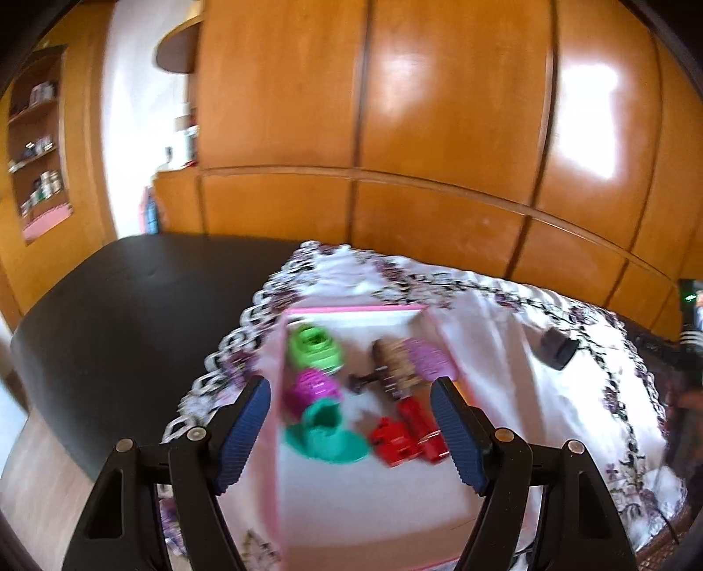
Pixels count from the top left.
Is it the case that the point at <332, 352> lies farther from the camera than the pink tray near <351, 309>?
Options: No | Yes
No
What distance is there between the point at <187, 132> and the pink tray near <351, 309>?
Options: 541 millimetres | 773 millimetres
773 millimetres
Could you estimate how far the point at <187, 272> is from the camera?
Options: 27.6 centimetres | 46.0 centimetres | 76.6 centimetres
46.0 centimetres
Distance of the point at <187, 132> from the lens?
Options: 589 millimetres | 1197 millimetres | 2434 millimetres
589 millimetres
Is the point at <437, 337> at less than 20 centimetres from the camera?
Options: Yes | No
No
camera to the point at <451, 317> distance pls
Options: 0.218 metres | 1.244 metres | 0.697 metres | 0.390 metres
0.390 metres
